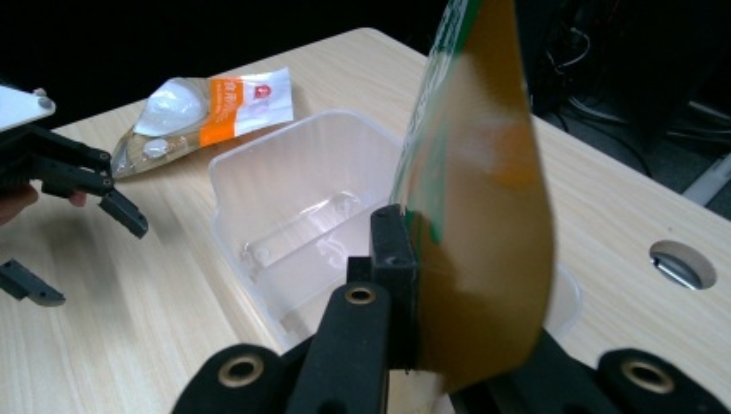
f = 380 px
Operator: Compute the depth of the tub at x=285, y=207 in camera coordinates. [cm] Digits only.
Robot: 34
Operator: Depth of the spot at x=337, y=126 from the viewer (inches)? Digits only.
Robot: 12
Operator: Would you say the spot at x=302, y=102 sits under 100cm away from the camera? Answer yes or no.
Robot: yes
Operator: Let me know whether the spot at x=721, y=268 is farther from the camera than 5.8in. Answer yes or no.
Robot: yes
